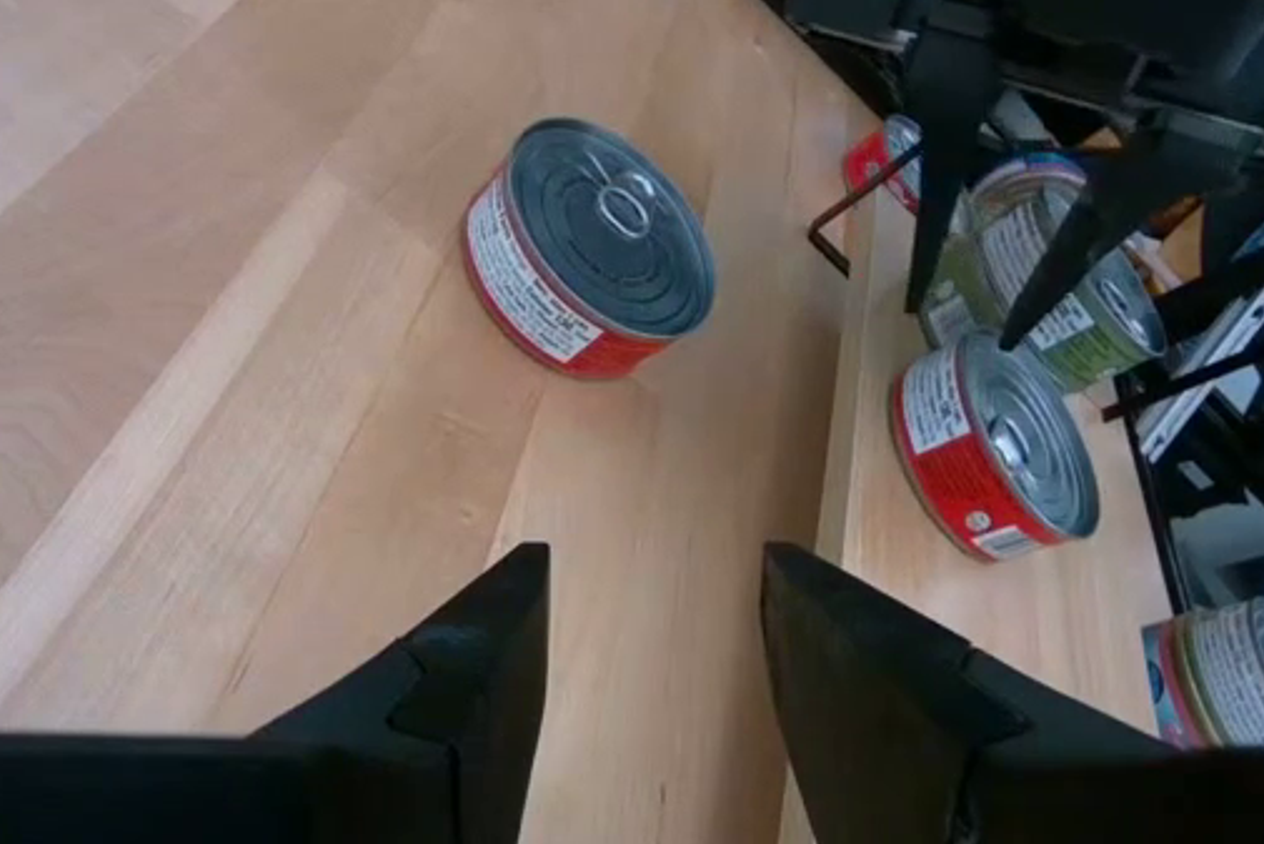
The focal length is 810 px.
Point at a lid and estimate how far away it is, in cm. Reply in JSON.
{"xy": [609, 219], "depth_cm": 27.1}
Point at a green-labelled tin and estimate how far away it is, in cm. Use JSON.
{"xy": [1097, 334], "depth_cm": 31.3}
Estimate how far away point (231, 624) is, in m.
0.180
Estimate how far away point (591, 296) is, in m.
0.250
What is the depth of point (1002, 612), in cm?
28.9
